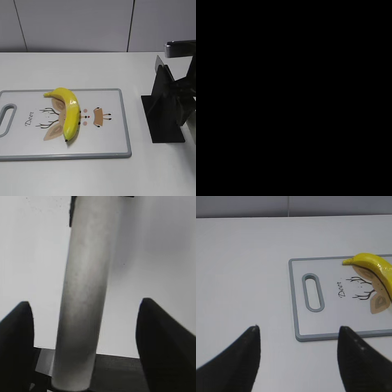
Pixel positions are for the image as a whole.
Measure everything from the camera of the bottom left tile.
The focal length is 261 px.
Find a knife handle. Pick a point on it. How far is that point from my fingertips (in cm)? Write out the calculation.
Where the fingertips would meet: pixel (85, 321), depth ≈ 12.1 cm
Knife handle: pixel (87, 271), depth ≈ 10.2 cm
Ahead = object depth - fingertip depth = 10.2 - 12.1 = -1.9 cm
Right of the fingertips ≈ 0.1 cm
Down from the fingertips ≈ -2.4 cm
Total distance = sqrt(ahead^2 + right^2 + down^2) = sqrt((-1.9)^2 + 0.1^2 + (-2.4)^2) = 3.1 cm
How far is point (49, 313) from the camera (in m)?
0.28
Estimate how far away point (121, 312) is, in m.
0.28
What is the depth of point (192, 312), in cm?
28.4
